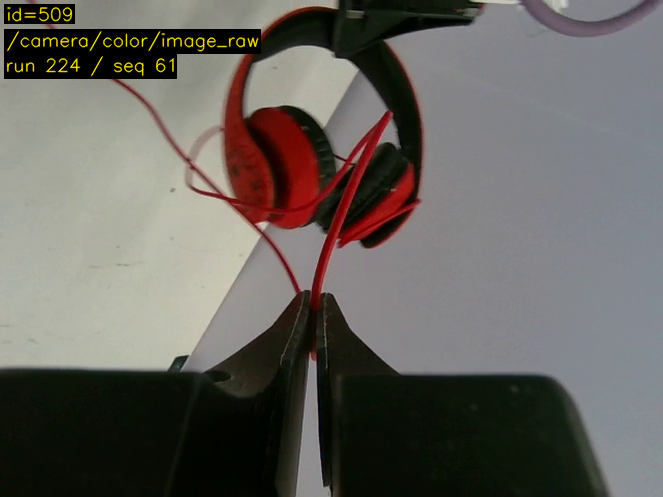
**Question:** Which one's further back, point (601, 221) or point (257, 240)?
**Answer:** point (257, 240)

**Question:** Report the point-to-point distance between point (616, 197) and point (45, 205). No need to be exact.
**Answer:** 652 mm

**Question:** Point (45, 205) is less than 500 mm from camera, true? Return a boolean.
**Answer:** true

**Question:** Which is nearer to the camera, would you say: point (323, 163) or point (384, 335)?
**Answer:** point (323, 163)

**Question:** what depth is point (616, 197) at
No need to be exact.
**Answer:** 508 mm

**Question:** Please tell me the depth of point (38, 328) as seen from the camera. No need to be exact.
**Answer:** 457 mm

